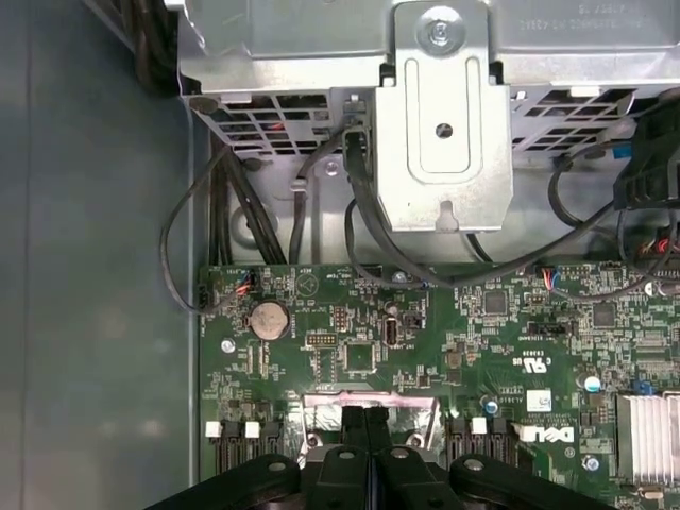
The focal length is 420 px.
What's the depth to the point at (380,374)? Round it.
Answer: Approximately 9 in
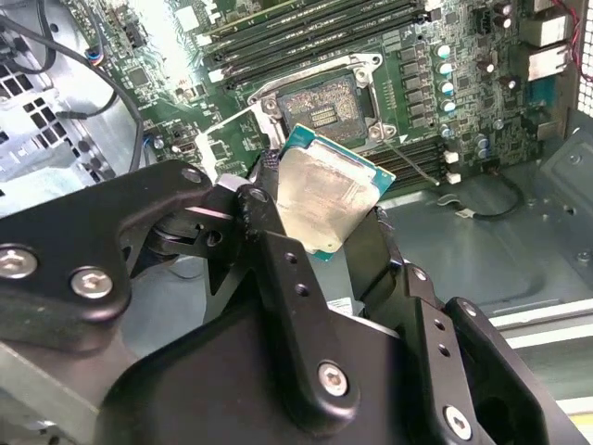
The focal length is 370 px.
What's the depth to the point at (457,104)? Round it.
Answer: Approximately 11 in
